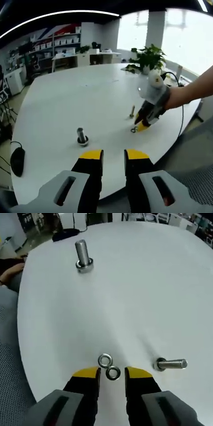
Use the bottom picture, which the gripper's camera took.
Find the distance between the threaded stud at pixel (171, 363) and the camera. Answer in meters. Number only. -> 0.087
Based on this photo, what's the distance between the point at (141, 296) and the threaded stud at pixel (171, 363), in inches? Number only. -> 4.6
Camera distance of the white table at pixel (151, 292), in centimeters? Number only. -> 17.0
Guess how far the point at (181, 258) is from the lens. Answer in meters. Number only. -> 0.219
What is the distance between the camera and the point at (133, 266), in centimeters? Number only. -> 19.8
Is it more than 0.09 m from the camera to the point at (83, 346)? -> yes
